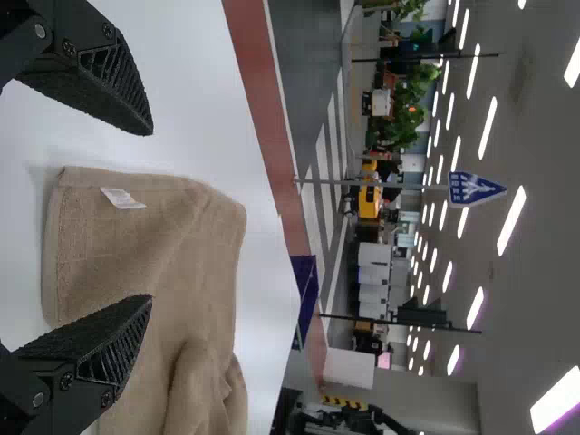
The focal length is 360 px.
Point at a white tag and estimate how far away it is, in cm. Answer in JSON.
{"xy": [120, 197], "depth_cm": 30.3}
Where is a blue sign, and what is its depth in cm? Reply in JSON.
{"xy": [469, 190], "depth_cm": 322.8}
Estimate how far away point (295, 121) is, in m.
3.81
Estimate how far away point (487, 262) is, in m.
5.95
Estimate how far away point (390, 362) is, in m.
9.53
